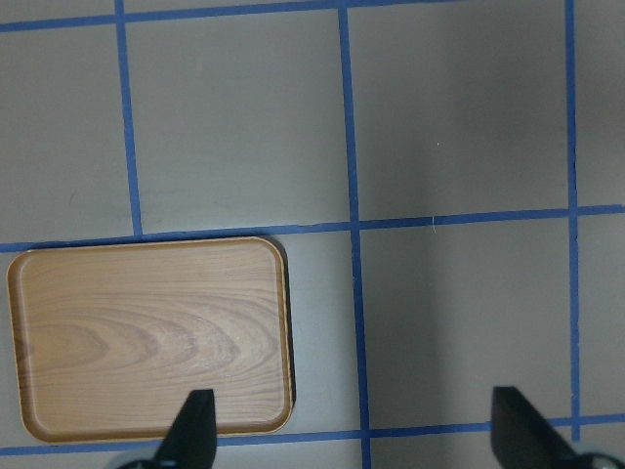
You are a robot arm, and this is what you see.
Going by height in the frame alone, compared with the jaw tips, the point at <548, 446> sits lower.
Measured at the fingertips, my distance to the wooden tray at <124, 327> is 42.4 cm.
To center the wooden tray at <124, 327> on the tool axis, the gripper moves 22.9 cm left and 8.4 cm down.
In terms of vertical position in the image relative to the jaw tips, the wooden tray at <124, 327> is further up.
